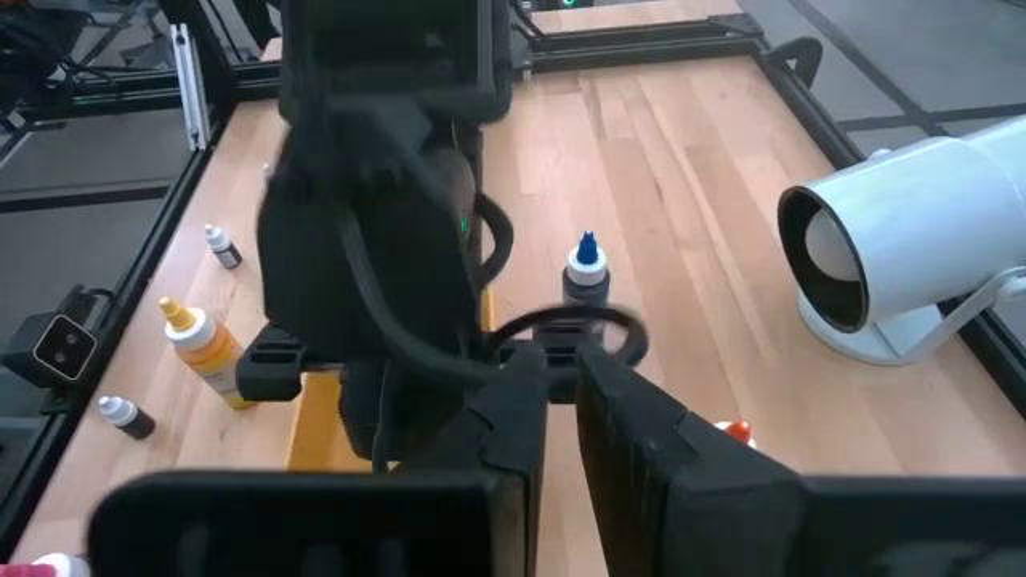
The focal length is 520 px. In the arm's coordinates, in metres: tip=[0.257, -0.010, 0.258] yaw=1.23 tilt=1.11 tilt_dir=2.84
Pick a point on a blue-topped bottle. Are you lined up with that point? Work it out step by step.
Blue-topped bottle: pixel (585, 273)
Where the gripper would land if it went straight down: below the image
Offset right in the image ≈ 0.029 m
Offset up in the image ≈ 0.194 m
Image right, in the arm's axes = (cos(yaw), sin(yaw)) = (cos(1.23), sin(1.23)) = (0.334, 0.942)
Image up, in the arm's axes = (-sin(yaw), cos(yaw)) = (-0.942, 0.334)
Move = offset right * image right + offset up * image up = 0.029 * (0.334, 0.942) + 0.194 * (-0.942, 0.334) = (-0.173, 0.092) m
Goal = tip + move = (0.257, -0.010) + (-0.173, 0.092) = (0.084, 0.082) m
Length of the move = sqrt((-0.173)^2 + 0.092^2) = 0.196 m
Lined up (within 0.02 m)? 0.196 >= 0.02, so no
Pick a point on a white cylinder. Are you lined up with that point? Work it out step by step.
White cylinder: pixel (924, 207)
Where the gripper would land if it went straight down: below the image
Offset right in the image ≈ 0.227 m
Offset up in the image ≈ 0.185 m
Image right, in the arm's axes = (cos(yaw), sin(yaw)) = (cos(1.23), sin(1.23)) = (0.334, 0.942)
Image up, in the arm's axes = (-sin(yaw), cos(yaw)) = (-0.942, 0.334)
Move = offset right * image right + offset up * image up = 0.227 * (0.334, 0.942) + 0.185 * (-0.942, 0.334) = (-0.098, 0.276) m
Goal = tip + move = (0.257, -0.010) + (-0.098, 0.276) = (0.159, 0.266) m
Length of the move = sqrt((-0.098)^2 + 0.276^2) = 0.293 m
Lined up (within 0.02 m)? 0.293 >= 0.02, so no
